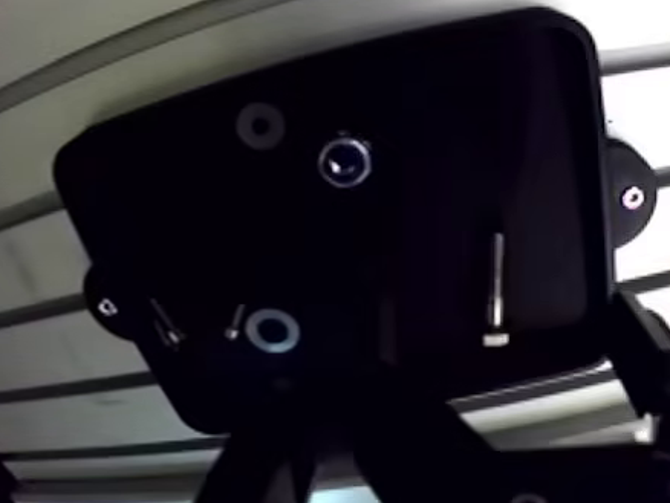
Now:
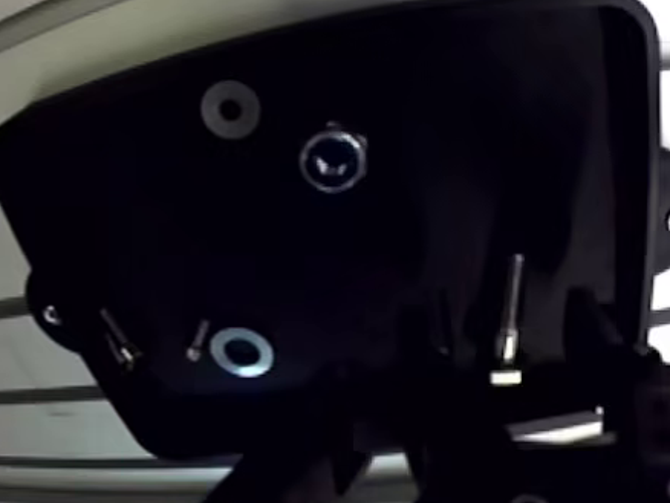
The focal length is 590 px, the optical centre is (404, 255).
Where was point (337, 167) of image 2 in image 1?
[347, 168]
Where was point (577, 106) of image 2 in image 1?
[536, 109]
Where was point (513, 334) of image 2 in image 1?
[499, 301]
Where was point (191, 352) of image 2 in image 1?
[230, 332]
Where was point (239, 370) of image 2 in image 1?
[270, 347]
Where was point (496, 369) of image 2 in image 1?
[487, 332]
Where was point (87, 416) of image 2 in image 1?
[133, 403]
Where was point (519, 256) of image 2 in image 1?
[499, 234]
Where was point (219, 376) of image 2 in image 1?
[252, 355]
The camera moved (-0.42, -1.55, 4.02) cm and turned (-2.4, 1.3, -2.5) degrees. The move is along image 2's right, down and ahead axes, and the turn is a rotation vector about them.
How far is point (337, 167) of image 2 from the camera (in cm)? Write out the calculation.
In image 1: (347, 168)
Lens distortion: small
Corrected for the turn = (347, 168) rotated by (2.4, -1.3, 2.5) degrees = (337, 140)
Shift in y = 140 − 167 = -27 px
Pixels from centre = 140 − 255 = -115 px
Depth = (focal length × move down − pixels from centre × move ahead) / shift = (590 × (-1.55) − (-115) × 4.02) / (-27) = (-914.5 − (-462.3)) / (-27) = -452.2 / (-27) = 16.7 cm
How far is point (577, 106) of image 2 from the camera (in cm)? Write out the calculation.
In image 1: (536, 109)
Lens distortion: too large to triangulate
Depth by eye ≈ 15.6 cm
